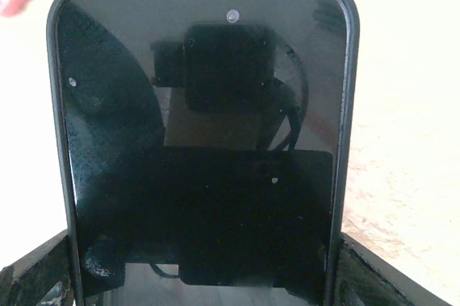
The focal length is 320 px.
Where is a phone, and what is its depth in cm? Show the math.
Pixel: (202, 88)
Edge pixels: (59, 154), (347, 153)
Span in pixels = sqrt((347 - 59)**2 + (154 - 153)**2) = 288 px
True span ~ 7.4 cm
Depth = focal length * true span / span in pixels = 320 * 7.4 / 288 = 8.2 cm
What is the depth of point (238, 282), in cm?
8.9
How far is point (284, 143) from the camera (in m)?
0.08
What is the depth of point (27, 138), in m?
0.18
